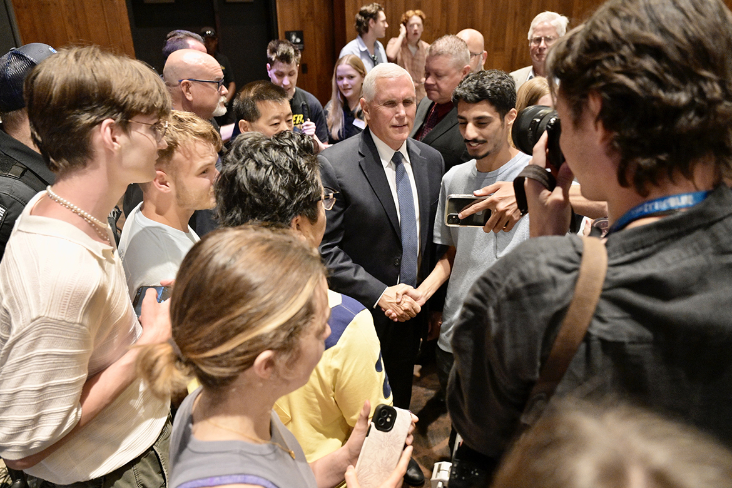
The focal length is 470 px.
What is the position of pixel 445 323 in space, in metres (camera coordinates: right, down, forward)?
(0.38, 0.38, 2.21)

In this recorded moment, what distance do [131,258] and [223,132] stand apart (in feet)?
7.48

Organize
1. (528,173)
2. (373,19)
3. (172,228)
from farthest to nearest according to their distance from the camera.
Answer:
(373,19), (172,228), (528,173)

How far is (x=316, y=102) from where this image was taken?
418cm

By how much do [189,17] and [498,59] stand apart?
3.74m

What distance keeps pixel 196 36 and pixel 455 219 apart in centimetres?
318

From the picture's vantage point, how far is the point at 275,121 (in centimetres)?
284

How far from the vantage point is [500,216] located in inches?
51.9

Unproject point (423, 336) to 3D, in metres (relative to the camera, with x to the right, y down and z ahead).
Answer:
(0.32, 0.51, 2.55)

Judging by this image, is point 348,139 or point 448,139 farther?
point 448,139

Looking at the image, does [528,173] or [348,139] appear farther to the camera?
[348,139]

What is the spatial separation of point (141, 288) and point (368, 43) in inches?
175

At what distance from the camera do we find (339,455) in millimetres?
1056

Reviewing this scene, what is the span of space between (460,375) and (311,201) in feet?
2.23

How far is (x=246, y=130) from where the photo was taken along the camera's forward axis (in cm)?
288

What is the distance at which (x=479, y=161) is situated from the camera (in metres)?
2.12

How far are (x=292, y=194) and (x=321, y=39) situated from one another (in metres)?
5.20

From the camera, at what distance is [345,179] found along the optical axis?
216cm

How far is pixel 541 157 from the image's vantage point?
955 millimetres

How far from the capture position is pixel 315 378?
109 centimetres

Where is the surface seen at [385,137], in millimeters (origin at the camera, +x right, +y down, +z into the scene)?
(96, -516, 2266)

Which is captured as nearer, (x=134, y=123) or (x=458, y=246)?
(x=134, y=123)

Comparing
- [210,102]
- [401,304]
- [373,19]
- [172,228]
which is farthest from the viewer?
[373,19]
